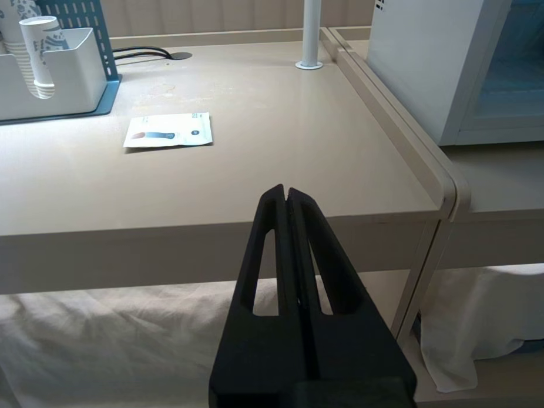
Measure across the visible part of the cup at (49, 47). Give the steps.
Physical span ~ 5.7 cm
Edge pixels: (29, 54), (67, 43)
Apparent span = sqrt((67 - 29)**2 + (54 - 43)**2) = 40 px
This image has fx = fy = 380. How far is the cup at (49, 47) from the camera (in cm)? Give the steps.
Distance = focal length * physical span / apparent span = 380 * 5.7 / 40 = 54.1 cm
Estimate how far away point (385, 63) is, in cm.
64.3
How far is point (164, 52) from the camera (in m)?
0.875
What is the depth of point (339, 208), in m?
0.420
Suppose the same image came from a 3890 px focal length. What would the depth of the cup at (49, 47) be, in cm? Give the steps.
Distance = focal length * physical span / apparent span = 3890 * 5.7 / 40 = 554.3 cm
